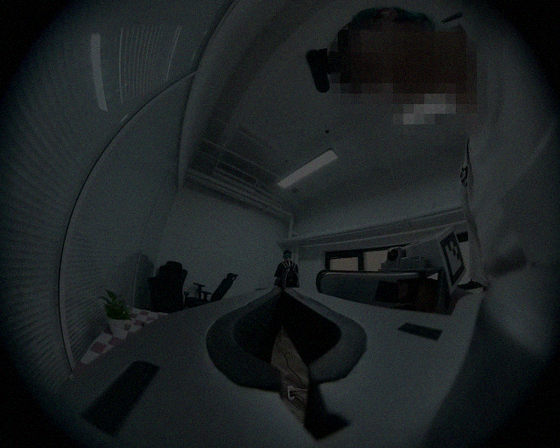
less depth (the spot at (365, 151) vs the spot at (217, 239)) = the spot at (365, 151)
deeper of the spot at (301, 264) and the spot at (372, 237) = the spot at (301, 264)
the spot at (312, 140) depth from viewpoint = 7.2 feet
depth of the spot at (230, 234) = 10.0 feet
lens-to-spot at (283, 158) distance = 8.8 feet
